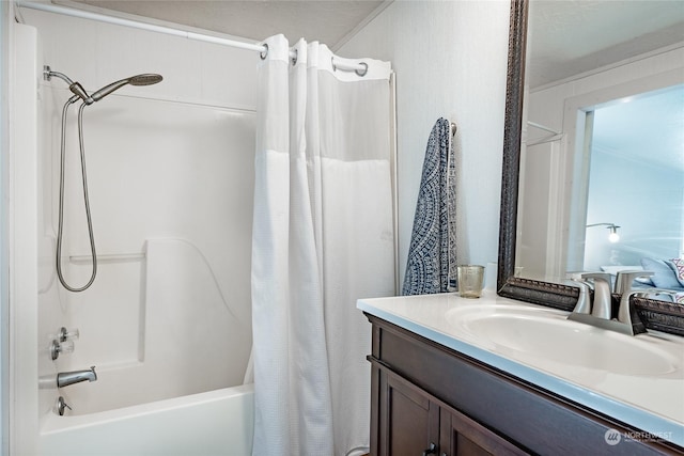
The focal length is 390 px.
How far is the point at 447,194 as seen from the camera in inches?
56.2

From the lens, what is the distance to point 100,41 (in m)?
2.02

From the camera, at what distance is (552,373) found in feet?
1.99

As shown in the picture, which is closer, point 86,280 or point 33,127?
point 33,127

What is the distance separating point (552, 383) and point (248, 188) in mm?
1978

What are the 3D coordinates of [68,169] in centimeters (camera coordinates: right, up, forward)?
(-137, 29, 193)

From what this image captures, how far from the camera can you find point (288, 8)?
2.01 m

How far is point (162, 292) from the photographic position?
2.07 metres

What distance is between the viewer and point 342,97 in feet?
5.82

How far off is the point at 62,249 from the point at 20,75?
3.10 ft

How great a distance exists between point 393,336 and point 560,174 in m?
0.67

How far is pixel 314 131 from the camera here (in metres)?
1.66

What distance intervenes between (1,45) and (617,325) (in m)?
1.75

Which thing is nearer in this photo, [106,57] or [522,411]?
[522,411]

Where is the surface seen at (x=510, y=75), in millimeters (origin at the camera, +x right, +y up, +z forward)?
(547, 497, 1252)

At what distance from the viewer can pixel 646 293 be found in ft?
2.84

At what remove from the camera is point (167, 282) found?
6.82 feet

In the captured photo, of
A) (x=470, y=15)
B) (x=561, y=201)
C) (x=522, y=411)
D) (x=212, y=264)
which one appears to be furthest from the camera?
(x=212, y=264)

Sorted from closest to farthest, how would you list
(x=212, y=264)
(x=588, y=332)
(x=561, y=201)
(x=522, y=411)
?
1. (x=522, y=411)
2. (x=588, y=332)
3. (x=561, y=201)
4. (x=212, y=264)

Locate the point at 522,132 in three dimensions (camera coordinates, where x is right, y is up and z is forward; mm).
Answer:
(571, 301, 1221)

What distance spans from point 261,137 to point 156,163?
851 millimetres

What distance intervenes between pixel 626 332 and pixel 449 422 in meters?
0.43

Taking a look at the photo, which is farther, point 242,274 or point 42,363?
point 242,274
